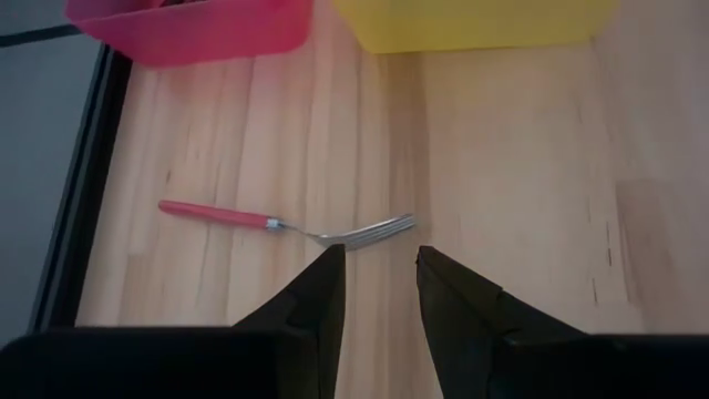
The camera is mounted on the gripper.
The camera sees the red-handled fork near x=278, y=225 at a depth of 24.9 centimetres.
The z-distance from the camera to point x=29, y=63 is 169.7 centimetres.
In this image, the depth of point x=223, y=220 is roughly 26.3 centimetres.
Point x=448, y=77 appears at a camera distance of 26.0 centimetres.
Relative to the camera, point x=194, y=361 sits at a depth of 3.5 centimetres.
Of the two, point x=256, y=170 and point x=0, y=231, the one nearest the camera is point x=256, y=170.
From the look of it, point x=270, y=304 is 6.8 centimetres from the camera.
